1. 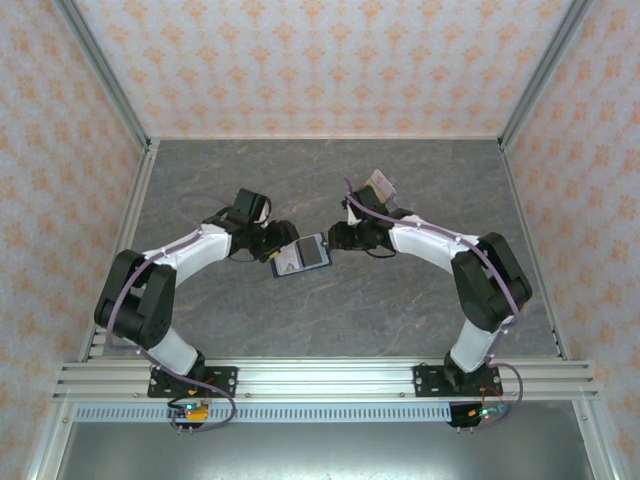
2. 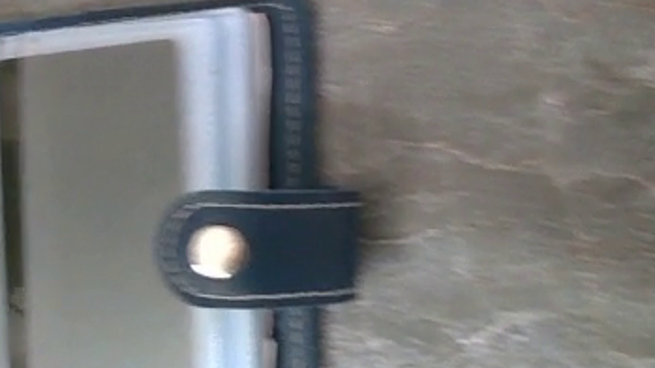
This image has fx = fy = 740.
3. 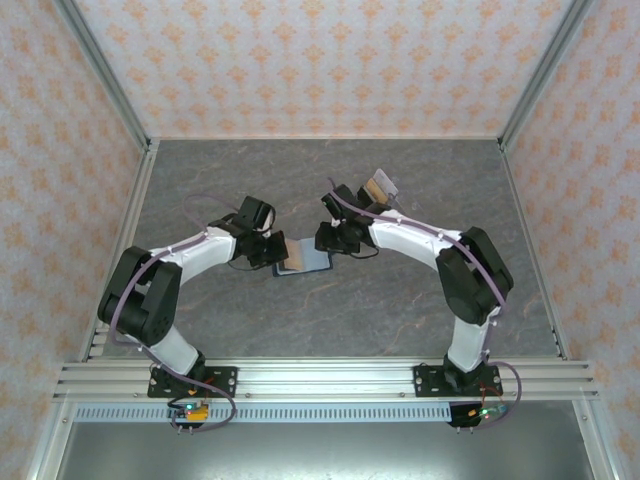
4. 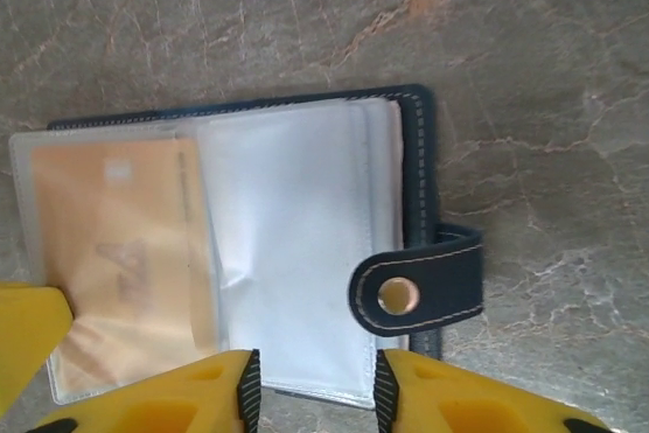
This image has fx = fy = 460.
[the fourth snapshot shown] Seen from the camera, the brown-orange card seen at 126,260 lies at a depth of 16.0 cm.
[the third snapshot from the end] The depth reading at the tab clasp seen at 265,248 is 13.3 cm.
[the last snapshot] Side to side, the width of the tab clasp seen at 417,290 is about 2.3 cm.
